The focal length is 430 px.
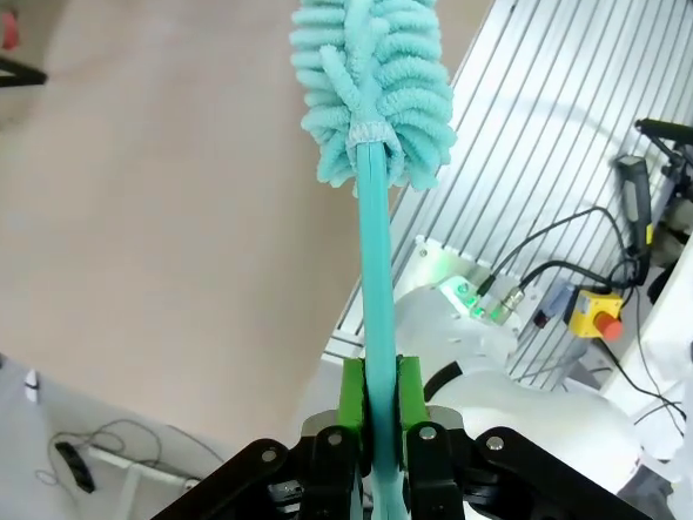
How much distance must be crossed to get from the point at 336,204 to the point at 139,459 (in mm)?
1835

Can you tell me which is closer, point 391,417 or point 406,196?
point 391,417

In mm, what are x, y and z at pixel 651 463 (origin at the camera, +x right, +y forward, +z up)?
(622, 641, -416)

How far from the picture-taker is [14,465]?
5.484 feet

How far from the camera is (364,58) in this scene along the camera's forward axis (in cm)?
13.9

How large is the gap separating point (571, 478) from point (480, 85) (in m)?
0.545

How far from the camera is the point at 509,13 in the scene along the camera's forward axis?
49.0 centimetres

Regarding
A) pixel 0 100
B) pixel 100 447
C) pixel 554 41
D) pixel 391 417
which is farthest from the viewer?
pixel 100 447

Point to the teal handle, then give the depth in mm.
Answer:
(377,267), 135 mm

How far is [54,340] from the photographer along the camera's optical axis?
0.446 meters

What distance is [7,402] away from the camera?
150.8 centimetres

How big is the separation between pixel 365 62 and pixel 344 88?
0.013 meters

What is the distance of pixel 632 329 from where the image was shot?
2.065 feet

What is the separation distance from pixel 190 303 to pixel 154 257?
6.5 centimetres

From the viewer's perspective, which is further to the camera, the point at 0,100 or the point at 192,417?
the point at 192,417

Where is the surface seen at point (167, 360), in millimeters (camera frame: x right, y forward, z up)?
(-215, 472, -121)

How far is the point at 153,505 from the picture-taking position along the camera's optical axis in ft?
5.815

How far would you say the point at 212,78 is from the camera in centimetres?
36.3
